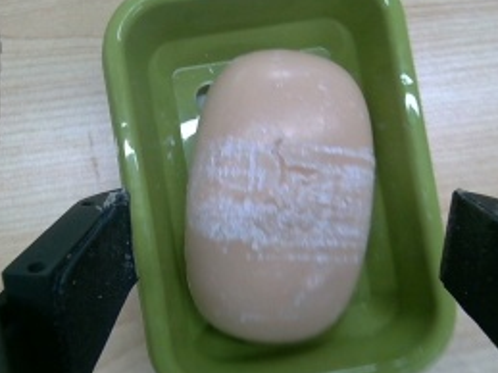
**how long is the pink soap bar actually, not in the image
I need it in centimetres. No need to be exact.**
It's 9 centimeters long.

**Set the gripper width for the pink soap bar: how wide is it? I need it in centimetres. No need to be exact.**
I'd estimate 6 centimeters.

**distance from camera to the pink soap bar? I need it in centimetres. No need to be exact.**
Somewhere near 12 centimeters.

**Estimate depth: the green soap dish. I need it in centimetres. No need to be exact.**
Maybe 13 centimeters.

